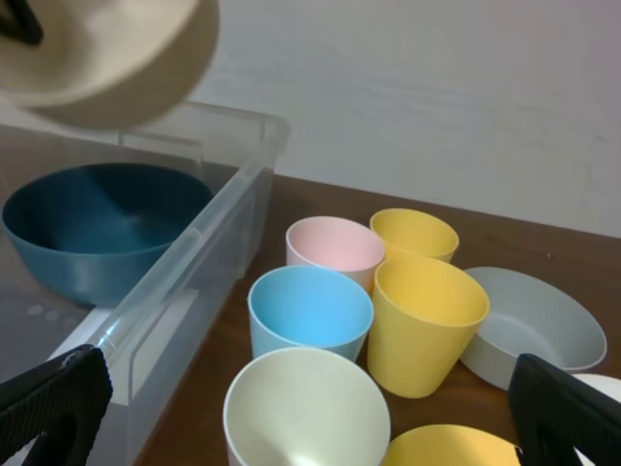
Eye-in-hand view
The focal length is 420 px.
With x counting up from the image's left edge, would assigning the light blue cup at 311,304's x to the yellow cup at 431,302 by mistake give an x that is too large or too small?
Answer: too small
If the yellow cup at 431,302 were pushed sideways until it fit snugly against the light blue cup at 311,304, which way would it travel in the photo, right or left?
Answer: left
